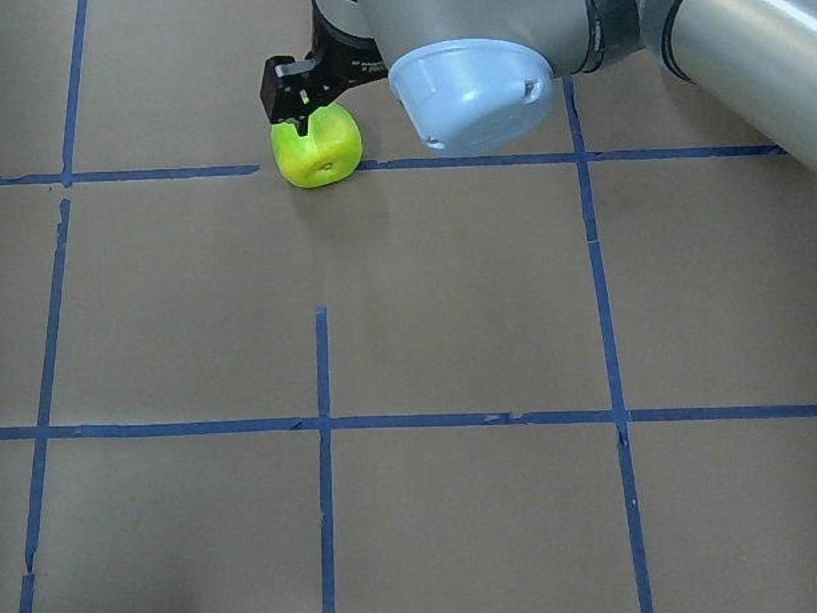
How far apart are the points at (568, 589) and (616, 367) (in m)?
0.185
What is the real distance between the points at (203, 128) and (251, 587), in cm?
41.4
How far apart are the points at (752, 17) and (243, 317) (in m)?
0.522
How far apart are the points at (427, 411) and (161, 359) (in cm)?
23.3
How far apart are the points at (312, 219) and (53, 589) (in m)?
0.377
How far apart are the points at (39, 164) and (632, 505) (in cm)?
60.8
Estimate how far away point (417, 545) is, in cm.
74.2
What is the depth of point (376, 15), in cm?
50.0
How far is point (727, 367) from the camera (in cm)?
78.8
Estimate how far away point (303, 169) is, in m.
0.831
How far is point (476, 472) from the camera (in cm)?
76.4
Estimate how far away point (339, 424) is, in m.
0.784
